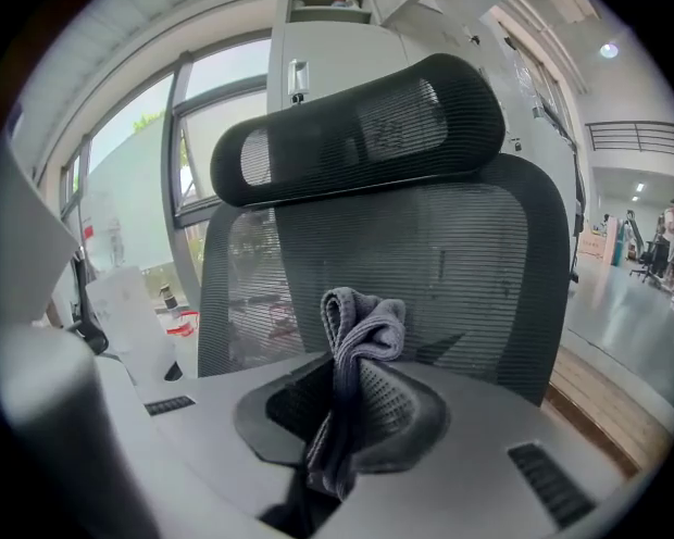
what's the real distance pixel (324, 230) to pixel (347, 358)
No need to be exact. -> approx. 15 cm
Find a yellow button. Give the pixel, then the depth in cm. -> The camera can't see the yellow button from here.
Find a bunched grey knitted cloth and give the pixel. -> (362, 331)
